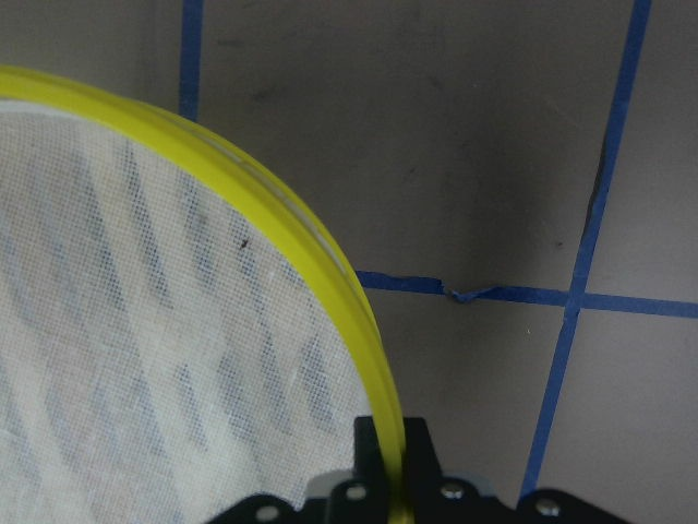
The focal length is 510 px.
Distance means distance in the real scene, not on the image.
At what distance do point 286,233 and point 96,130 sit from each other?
0.246 ft

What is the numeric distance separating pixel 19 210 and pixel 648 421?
374mm

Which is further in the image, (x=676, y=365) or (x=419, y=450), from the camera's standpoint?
(x=676, y=365)

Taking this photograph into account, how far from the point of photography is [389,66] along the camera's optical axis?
0.269m

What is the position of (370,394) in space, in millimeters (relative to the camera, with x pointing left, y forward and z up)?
(-5, 132, -34)

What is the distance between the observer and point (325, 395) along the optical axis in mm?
165

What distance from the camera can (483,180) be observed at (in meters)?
0.288

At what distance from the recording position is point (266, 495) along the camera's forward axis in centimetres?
11.0

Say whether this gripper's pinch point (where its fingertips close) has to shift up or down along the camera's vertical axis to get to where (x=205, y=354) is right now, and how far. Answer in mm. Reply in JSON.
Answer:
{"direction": "up", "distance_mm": 26}

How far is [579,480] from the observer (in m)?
0.346

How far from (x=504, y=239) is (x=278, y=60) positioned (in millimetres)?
161

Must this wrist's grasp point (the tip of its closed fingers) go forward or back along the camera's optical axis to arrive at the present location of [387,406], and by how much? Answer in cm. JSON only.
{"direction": "back", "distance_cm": 2.9}

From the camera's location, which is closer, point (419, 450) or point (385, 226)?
point (419, 450)

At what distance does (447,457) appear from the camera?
0.334 m

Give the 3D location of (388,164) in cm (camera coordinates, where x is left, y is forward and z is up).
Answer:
(-2.1, 28.2, 5.4)

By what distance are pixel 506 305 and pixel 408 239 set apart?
74 mm

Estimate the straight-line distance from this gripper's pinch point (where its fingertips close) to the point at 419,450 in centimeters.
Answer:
2.8

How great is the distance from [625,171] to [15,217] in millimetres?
299

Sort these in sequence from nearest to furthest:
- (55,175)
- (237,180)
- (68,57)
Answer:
(237,180) < (55,175) < (68,57)

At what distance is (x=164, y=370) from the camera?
0.178 metres

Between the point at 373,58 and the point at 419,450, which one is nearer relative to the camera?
the point at 419,450

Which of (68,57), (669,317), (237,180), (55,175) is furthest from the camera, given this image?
(669,317)

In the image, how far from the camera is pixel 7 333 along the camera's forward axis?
0.179m

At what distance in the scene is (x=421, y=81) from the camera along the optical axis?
272 mm

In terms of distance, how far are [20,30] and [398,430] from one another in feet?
0.873

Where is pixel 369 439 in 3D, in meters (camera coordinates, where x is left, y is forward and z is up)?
(-0.005, 0.140, -0.049)

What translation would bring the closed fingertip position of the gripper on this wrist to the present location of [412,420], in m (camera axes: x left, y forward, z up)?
(-0.007, -0.009, 0.010)
